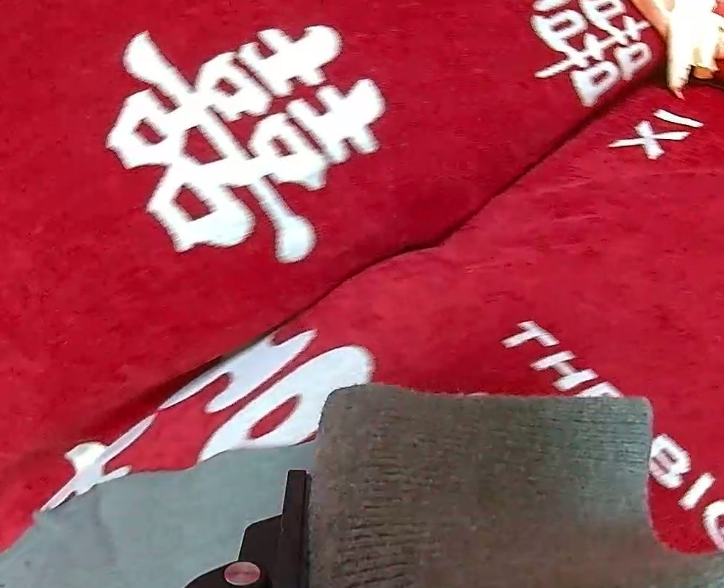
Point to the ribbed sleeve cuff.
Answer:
[474,531]

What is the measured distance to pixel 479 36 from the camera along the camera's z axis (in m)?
0.330

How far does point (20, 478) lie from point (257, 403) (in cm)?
27.2

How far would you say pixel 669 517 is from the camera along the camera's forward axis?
0.167 m

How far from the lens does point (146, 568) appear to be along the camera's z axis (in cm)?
22.5

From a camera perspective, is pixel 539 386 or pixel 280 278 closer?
pixel 539 386

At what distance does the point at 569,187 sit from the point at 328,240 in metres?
0.210

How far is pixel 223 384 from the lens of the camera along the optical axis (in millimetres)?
351

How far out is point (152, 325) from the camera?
30.4 cm

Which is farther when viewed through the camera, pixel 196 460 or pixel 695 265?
pixel 196 460

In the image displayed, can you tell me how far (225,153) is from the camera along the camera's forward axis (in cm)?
29.8

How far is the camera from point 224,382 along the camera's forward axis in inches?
13.87

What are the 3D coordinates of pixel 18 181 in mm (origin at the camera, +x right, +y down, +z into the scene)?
(-248, -96, 258)

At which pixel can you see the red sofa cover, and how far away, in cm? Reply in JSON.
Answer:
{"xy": [33, 163], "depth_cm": 26.0}

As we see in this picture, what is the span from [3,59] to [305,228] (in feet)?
0.946

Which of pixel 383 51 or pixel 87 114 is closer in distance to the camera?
pixel 87 114

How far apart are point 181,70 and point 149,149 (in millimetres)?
65

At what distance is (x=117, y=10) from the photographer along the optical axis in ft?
0.855

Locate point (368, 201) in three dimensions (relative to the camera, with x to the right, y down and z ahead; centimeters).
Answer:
(0.6, -7.0, 33.7)
